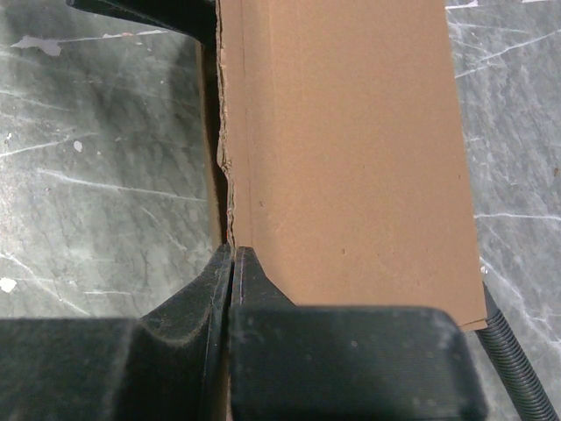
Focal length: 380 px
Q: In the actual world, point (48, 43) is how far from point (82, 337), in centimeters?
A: 32.0
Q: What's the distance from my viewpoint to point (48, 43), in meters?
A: 0.273
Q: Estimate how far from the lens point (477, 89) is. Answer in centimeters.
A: 39.3
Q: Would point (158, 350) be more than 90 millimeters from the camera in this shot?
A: no
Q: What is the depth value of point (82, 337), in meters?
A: 0.031
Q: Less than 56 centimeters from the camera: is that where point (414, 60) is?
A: yes
